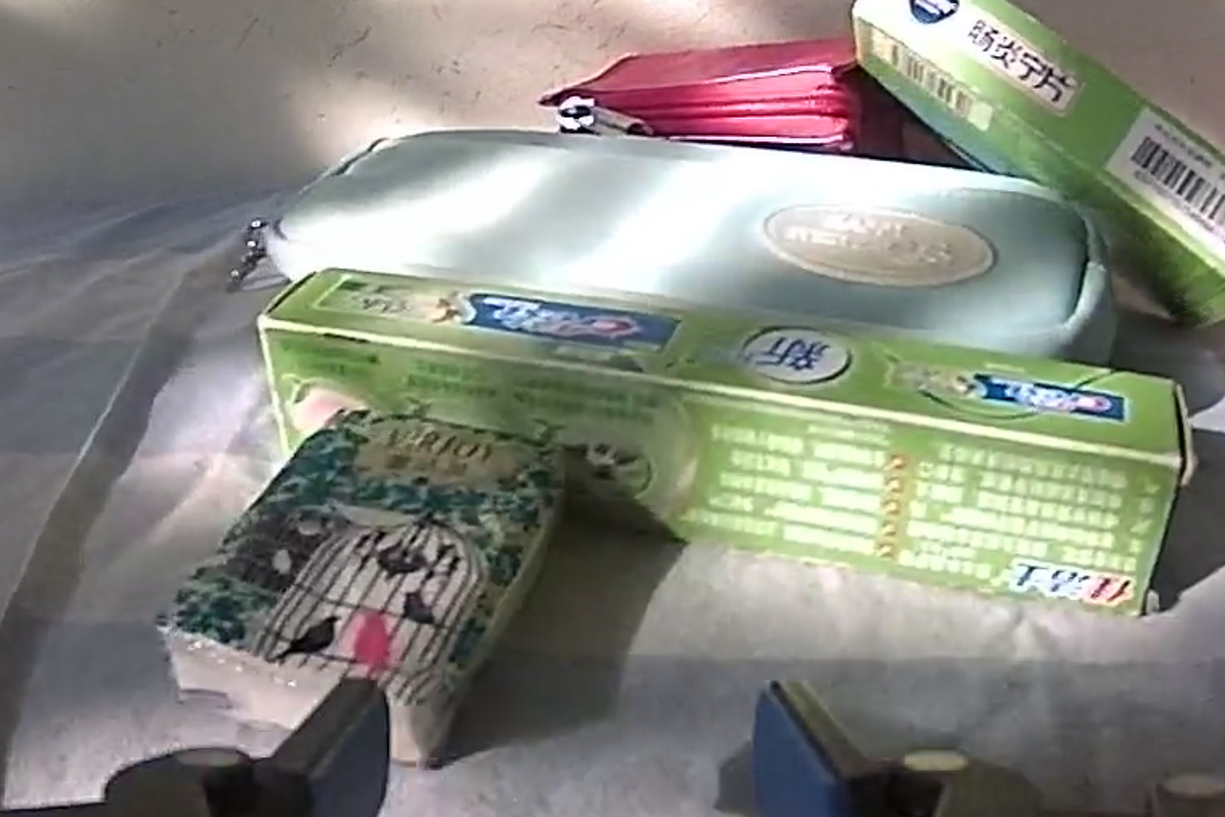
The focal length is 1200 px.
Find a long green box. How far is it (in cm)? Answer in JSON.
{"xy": [984, 472], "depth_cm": 21.9}
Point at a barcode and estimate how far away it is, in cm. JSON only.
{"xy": [1155, 166], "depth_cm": 26.1}
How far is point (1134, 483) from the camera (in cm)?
20.8
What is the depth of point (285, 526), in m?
0.226
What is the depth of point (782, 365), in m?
0.236
